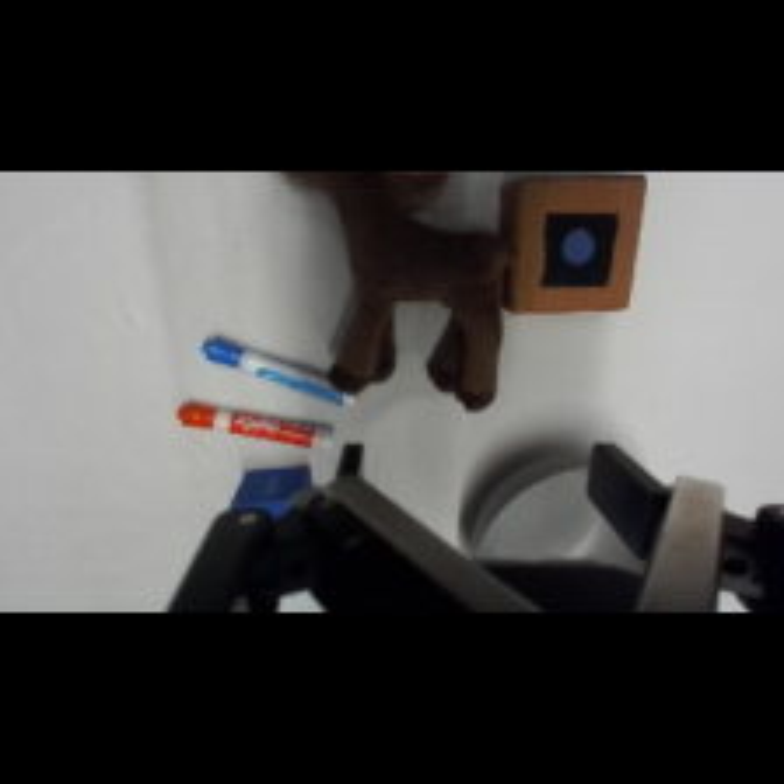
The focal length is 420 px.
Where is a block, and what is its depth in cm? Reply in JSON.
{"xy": [575, 239], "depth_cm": 28.8}
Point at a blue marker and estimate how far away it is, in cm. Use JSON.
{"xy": [222, 351], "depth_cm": 32.0}
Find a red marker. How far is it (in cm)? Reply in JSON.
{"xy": [201, 418], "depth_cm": 33.5}
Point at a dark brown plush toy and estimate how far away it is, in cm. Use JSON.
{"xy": [397, 257], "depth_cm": 26.8}
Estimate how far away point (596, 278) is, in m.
0.30
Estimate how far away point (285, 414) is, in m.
0.35
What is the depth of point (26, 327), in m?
0.32
